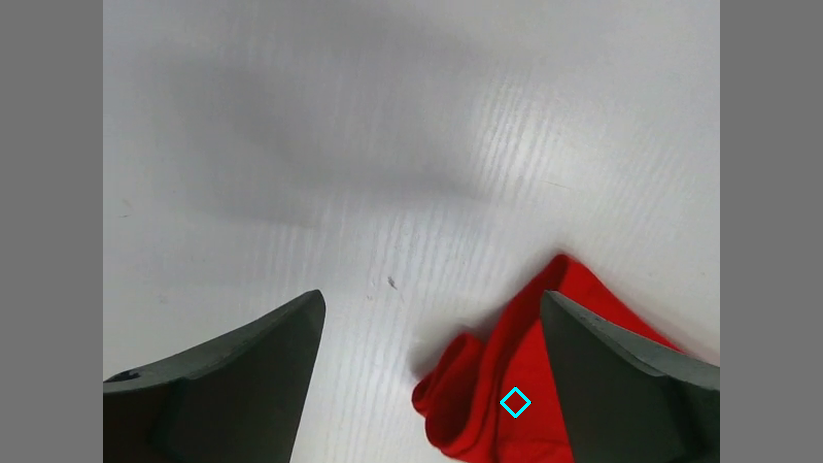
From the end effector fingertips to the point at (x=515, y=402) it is 3.4 inches.
